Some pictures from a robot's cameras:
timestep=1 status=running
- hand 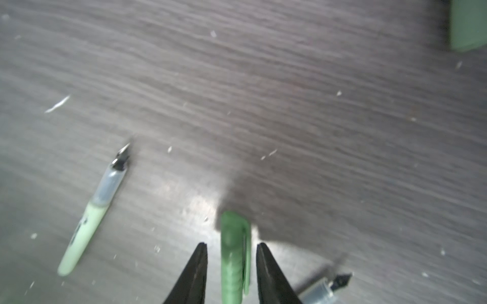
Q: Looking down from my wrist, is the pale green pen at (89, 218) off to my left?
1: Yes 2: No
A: 1: Yes
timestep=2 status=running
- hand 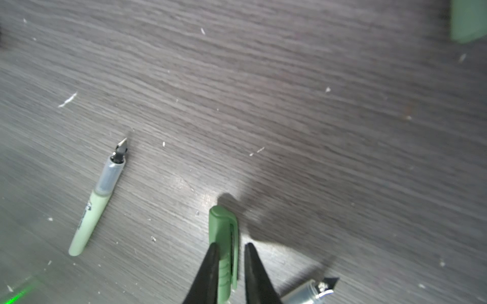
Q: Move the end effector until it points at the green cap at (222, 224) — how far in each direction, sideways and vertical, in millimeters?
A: 5 mm to the left; 9 mm up
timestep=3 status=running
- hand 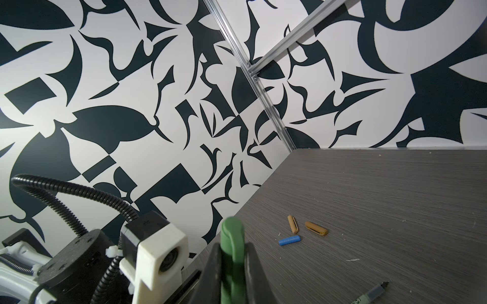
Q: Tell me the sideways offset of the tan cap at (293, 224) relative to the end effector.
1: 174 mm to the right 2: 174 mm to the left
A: 1: 174 mm to the right
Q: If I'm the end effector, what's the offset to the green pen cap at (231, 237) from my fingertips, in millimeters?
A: 1 mm to the right; 15 mm up; 4 mm back
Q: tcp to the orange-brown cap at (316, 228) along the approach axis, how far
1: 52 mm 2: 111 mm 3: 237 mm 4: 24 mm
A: 3: 237 mm
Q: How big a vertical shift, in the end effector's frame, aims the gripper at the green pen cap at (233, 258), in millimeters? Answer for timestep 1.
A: 5 mm down
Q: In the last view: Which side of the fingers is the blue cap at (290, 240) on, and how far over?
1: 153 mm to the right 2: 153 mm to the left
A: 1: 153 mm to the right
